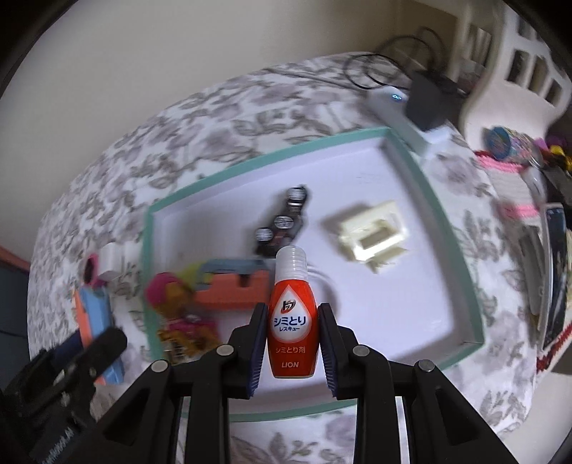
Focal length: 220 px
1. What's the distance from my viewpoint to pixel (303, 234) (cm)? Number only.
20.2
2. So which is further, pixel (322, 85) or pixel (398, 117)?
pixel (322, 85)
3. please estimate depth for pixel (166, 308)
Report lengths in cm. Number only.
16.4
4. What's the length of the vector from pixel (166, 308) to pixel (102, 277) (cm)? Number only.
16.6
